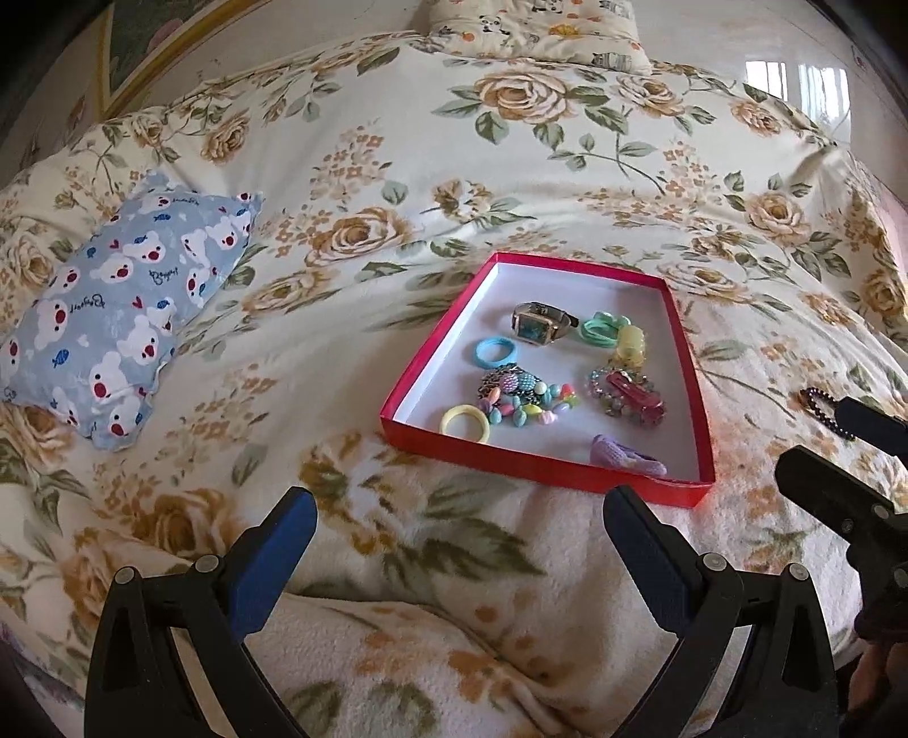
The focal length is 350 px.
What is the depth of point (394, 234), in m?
0.54
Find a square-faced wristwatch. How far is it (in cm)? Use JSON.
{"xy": [537, 324], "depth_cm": 30.6}
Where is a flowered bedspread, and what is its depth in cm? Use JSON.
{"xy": [449, 600], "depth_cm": 17.7}
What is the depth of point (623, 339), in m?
0.27
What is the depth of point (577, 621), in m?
0.15
